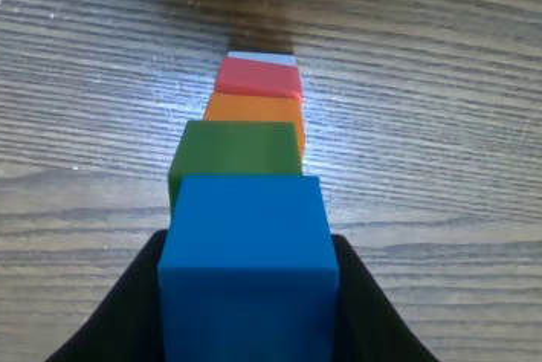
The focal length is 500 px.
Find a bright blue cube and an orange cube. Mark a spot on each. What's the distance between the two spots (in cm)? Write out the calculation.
Bright blue cube: pixel (246, 269), depth ≈ 7.2 cm
Orange cube: pixel (229, 107), depth ≈ 13.1 cm
Difference in the image plane ≈ 2.4 cm
Depth difference = 13.1 - 7.2 = 5.9 cm
Total distance = √(difference in the image plane² + depth difference²) = √(2.4² + 5.9²) = 6.4 cm
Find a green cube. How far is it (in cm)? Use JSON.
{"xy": [223, 147], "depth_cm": 10.5}
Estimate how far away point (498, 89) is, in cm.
19.5
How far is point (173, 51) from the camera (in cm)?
19.4
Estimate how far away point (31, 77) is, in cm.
19.9
